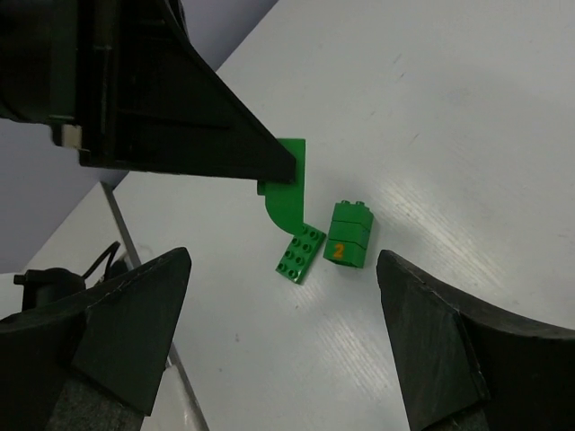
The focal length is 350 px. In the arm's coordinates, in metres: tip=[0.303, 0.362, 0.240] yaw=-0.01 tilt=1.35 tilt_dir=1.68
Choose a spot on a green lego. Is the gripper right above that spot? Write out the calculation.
Green lego: at (300, 253)
Spot straight below the gripper: (407, 323)
Gap right in the picture ≈ -0.102 m
Gap up in the picture ≈ 0.081 m
Picture right, in the arm's axes = (cos(yaw), sin(yaw)) = (cos(-0.01), sin(-0.01)) = (1.000, -0.010)
Picture up, in the arm's axes = (-sin(yaw), cos(yaw)) = (0.010, 1.000)
Move = gap right × picture right + gap up × picture up = -0.102 × (1.000, -0.010) + 0.081 × (0.010, 1.000) = (-0.101, 0.082) m
Target = tip + move = (0.303, 0.362) + (-0.101, 0.082) = (0.202, 0.444) m
Distance to move = √((-0.101)² + 0.082²) = 0.130 m
Lined up (within 0.02 m)? 0.130 ≥ 0.02, so no
